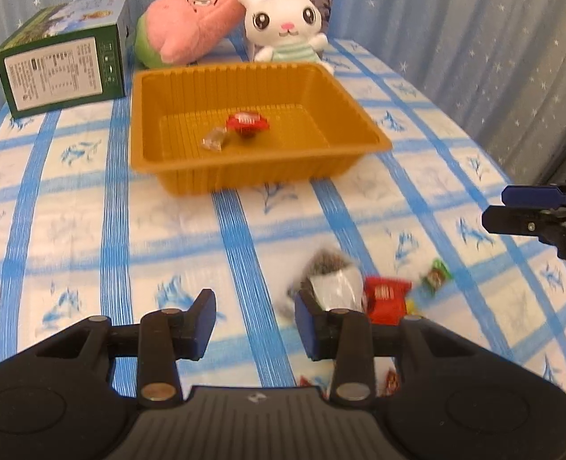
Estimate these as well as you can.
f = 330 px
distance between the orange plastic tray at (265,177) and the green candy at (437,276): 210 millimeters
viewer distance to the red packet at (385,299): 278 millimeters
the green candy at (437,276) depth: 316 millimeters
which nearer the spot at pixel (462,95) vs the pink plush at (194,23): the pink plush at (194,23)
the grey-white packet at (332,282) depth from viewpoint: 275 millimeters
